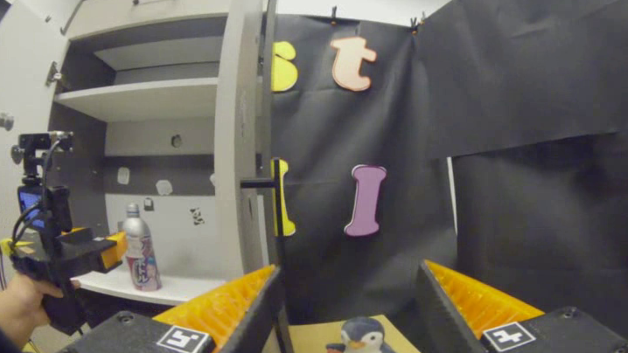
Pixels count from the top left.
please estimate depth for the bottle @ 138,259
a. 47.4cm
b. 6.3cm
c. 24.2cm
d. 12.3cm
a.

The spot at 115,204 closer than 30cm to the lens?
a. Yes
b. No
b.

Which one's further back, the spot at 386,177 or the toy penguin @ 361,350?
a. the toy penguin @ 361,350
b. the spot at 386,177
b.

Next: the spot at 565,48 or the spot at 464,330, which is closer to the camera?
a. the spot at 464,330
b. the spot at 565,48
a.

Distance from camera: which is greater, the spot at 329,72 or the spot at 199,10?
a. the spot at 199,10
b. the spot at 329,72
b.

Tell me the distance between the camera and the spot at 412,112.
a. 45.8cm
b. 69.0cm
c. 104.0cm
c.

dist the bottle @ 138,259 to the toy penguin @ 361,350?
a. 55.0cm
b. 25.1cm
a.

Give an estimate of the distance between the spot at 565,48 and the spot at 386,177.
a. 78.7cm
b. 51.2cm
a.

